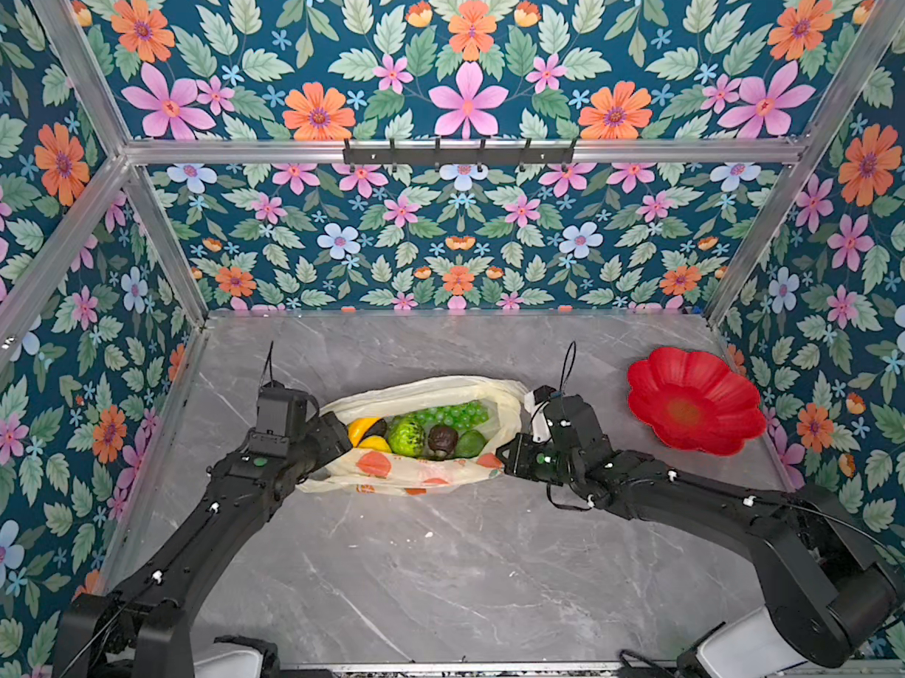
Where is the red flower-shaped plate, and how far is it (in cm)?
(694, 400), 108.7 cm
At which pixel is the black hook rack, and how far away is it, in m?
(528, 156), 0.935 m
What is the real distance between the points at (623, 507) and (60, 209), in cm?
91.1
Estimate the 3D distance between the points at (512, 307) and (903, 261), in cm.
68.6
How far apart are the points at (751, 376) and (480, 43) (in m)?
0.856
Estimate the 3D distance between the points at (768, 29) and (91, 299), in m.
1.152
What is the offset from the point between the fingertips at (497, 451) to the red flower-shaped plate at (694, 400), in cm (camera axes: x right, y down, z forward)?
41.9, -7.2, 17.6
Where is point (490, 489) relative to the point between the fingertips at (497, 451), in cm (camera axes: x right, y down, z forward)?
-0.5, 7.8, 5.6
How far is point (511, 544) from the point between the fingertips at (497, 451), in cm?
15.6
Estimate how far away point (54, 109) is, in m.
0.811
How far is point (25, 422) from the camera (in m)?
0.761
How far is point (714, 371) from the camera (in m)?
1.084
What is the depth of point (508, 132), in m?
0.942
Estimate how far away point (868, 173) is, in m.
0.839
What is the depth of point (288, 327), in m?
1.219
